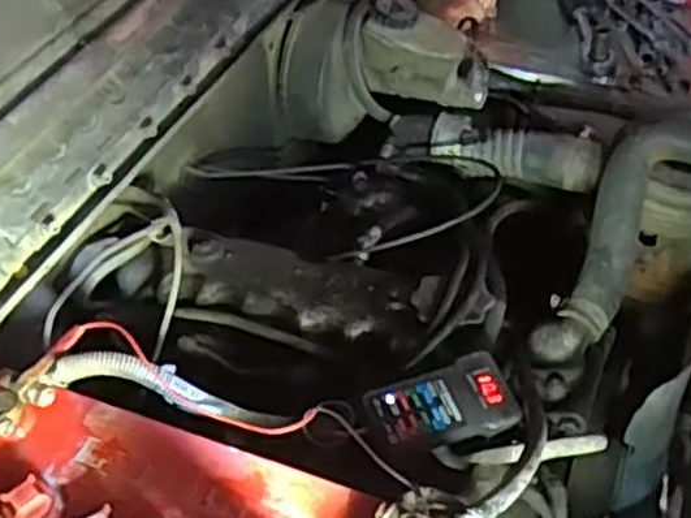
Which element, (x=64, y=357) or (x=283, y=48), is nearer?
(x=64, y=357)

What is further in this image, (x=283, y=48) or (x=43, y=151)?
(x=283, y=48)

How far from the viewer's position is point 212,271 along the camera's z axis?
35.84 inches

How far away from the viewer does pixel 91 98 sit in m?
0.797

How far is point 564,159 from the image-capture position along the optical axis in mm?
1010

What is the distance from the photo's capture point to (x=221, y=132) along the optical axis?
1126 mm

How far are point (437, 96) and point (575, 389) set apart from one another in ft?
1.368

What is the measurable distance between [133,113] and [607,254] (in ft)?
1.552

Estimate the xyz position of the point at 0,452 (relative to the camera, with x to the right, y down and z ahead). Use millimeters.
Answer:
(-256, 144, 639)

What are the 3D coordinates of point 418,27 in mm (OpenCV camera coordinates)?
(87, -275, 1041)

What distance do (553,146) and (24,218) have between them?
1.933 feet

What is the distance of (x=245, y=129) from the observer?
1.153m

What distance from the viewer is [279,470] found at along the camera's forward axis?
61.2 cm

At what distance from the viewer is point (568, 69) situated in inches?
47.56

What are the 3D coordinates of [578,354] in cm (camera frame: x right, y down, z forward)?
(21.0, 8.6, 79.3)

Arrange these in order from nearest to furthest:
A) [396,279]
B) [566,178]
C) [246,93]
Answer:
[396,279], [566,178], [246,93]

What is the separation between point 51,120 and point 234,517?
0.391 metres

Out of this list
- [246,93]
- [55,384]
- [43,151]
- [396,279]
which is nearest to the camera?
[55,384]

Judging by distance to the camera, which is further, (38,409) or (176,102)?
(176,102)

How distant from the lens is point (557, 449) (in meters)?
0.671

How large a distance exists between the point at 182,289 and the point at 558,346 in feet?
1.237

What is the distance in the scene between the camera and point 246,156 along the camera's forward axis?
1171 mm

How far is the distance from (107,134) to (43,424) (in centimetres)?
28.7
